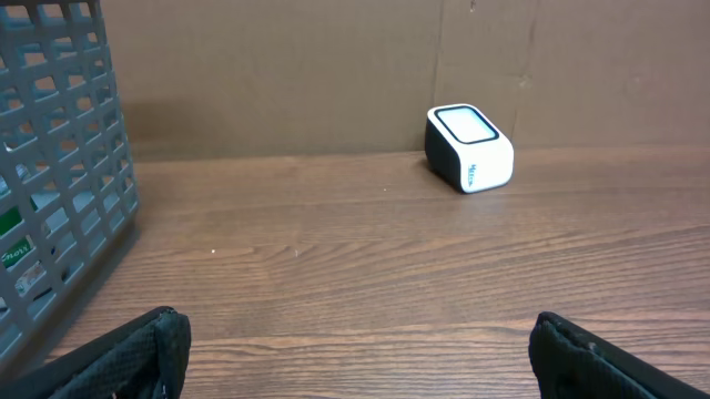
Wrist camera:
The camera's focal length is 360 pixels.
[request] The basket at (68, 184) sideways from the fingers: how far? [cm] No need to be exact.
[reply] Left by 23 cm
[request] The basket is how far from the camera? [cm] No need to be exact.
[reply] Approx. 28 cm
